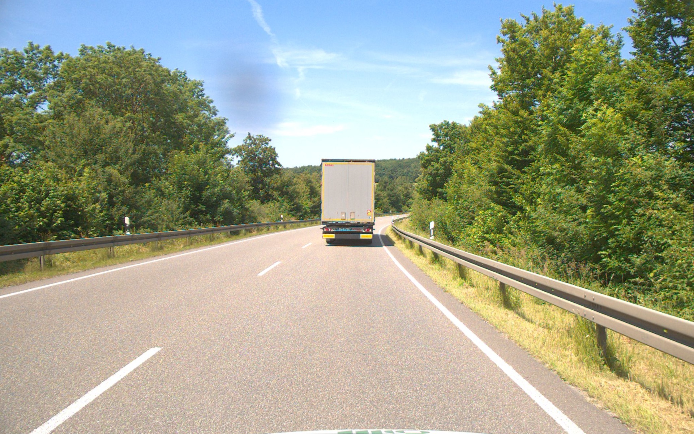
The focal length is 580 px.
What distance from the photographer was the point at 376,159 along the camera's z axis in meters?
26.8

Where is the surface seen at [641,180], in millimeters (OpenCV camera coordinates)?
(5783, -634, 11710)

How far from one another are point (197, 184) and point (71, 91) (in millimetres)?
10751

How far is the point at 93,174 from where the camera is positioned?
29645 millimetres

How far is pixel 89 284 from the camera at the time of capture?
1207 cm

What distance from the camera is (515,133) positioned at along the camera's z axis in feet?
71.3

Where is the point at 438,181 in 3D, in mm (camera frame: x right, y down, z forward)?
(9461, -3356, 64297)

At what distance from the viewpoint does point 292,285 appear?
12.7 m

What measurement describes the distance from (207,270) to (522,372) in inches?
441

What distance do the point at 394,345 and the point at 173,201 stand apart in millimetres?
34562

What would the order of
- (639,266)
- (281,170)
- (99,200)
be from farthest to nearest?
(281,170) → (99,200) → (639,266)

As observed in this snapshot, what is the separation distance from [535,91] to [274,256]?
37.8 feet

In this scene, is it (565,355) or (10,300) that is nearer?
(565,355)

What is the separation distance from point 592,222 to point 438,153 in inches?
1800

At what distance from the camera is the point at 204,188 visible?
127 feet

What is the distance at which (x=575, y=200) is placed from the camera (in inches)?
507

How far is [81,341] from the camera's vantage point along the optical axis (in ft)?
22.7

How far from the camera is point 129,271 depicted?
48.8ft

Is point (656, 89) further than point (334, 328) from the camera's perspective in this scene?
Yes

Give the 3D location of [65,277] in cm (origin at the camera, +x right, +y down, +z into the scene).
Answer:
(-660, 139, 1339)

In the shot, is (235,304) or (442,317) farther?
(235,304)

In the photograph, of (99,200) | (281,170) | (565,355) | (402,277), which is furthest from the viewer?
(281,170)

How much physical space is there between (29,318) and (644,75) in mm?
12665
